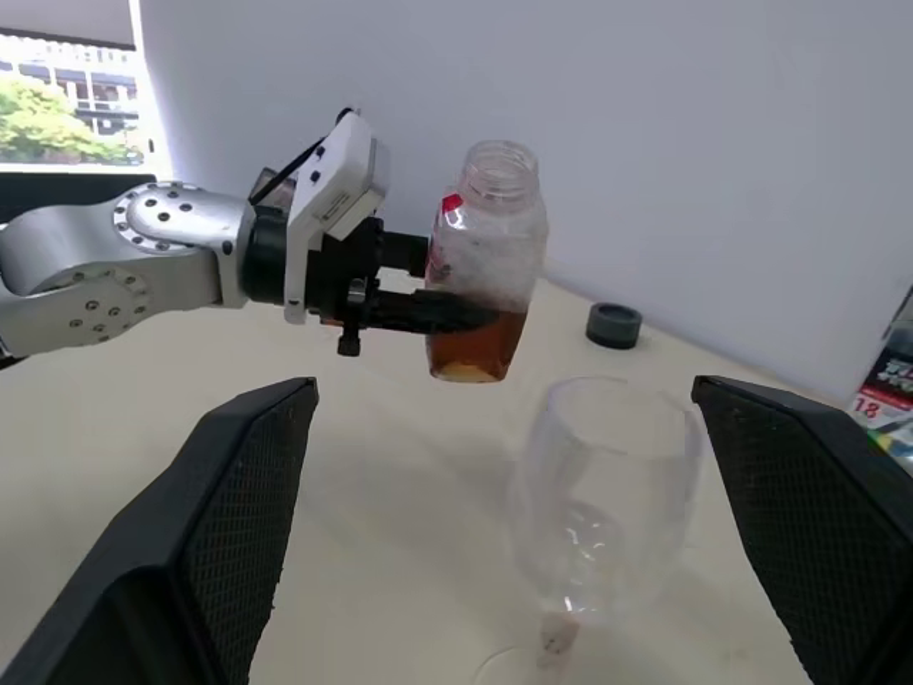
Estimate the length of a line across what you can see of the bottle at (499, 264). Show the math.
True size ≈ 5.8 cm
Endpoints: (430, 253), (540, 271)
Size in pixels = √((540 - 430)² + (271 - 253)²) = 111 px
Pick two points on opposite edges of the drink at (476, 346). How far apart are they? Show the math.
True size ≈ 5.2 cm
Endpoints: (427, 346), (515, 346)
Size in pixels = 515 - 427 = 88 px
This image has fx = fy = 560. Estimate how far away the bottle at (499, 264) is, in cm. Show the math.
Distance = focal length · true size / size in pixels = 560 · 5.8 / 111 = 29.3 cm
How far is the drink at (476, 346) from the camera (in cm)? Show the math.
Distance = focal length · true size / size in pixels = 560 · 5.2 / 88 = 33.1 cm
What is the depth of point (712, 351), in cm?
65.2
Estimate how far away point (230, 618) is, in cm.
6.6
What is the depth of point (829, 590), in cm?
6.7
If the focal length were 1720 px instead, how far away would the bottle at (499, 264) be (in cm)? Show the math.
Distance = focal length · true size / size in pixels = 1720 · 5.8 / 111 = 89.9 cm
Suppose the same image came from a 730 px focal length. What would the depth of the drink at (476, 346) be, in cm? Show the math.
Distance = focal length · true size / size in pixels = 730 · 5.2 / 88 = 43.1 cm
